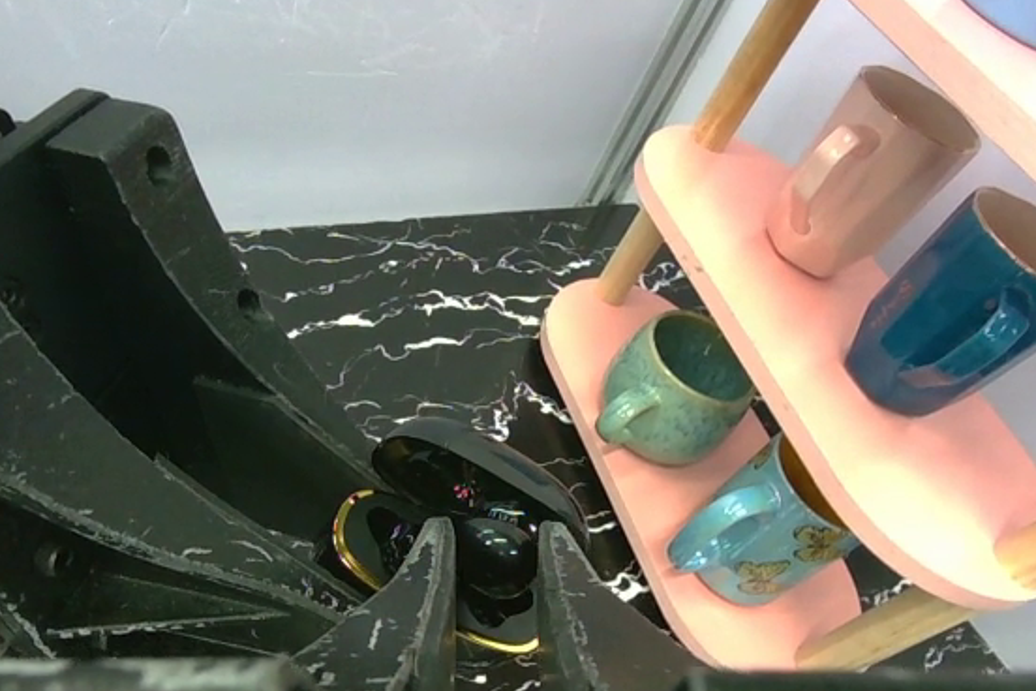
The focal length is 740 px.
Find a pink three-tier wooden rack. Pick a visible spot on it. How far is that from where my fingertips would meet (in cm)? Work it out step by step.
Where the fingertips would meet: at (497, 537), depth ≈ 14.9 cm
Pink three-tier wooden rack: at (943, 494), depth ≈ 40.6 cm
Ahead = object depth - fingertip depth = 40.6 - 14.9 = 25.7 cm
Right of the fingertips ≈ 24.5 cm
Down from the fingertips ≈ 1.0 cm
Distance = √(ahead² + right² + down²) = √(25.7² + 24.5² + 1.0²) = 35.5 cm
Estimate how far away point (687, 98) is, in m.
0.750
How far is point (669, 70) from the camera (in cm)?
73.2
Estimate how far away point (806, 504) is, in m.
0.439
